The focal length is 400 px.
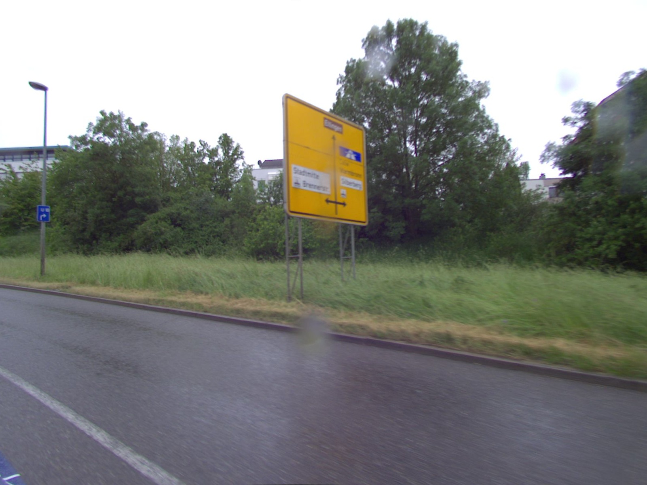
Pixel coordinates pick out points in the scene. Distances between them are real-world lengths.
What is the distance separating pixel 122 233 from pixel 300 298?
22307 millimetres

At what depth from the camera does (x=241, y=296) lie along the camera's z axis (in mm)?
9140

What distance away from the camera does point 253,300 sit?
8.80 meters

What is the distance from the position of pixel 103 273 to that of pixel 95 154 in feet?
49.2

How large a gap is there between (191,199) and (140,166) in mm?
4890

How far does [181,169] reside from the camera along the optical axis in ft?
139

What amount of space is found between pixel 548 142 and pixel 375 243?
1050 centimetres

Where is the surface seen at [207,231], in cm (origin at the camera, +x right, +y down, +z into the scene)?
(-784, -69, 2680)

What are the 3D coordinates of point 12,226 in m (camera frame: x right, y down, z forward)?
(-29.57, -1.51, 36.59)

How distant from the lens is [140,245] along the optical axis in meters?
25.0

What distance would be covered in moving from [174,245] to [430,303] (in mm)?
21690

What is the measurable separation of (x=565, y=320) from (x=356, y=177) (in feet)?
18.3

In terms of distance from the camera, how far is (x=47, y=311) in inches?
360

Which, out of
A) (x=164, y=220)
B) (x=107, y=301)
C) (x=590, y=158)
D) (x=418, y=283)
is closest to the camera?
(x=418, y=283)

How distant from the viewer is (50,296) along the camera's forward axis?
12117mm

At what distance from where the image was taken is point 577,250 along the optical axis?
1839 cm

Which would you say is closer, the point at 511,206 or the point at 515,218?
the point at 511,206

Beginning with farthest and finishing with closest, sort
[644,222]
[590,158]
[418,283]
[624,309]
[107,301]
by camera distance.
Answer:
[590,158]
[644,222]
[107,301]
[418,283]
[624,309]

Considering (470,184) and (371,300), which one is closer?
(371,300)

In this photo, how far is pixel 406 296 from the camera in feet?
24.9

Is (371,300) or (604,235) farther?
(604,235)

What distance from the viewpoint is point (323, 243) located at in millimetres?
23266

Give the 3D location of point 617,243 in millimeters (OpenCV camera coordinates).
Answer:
(10632, 37, 15361)
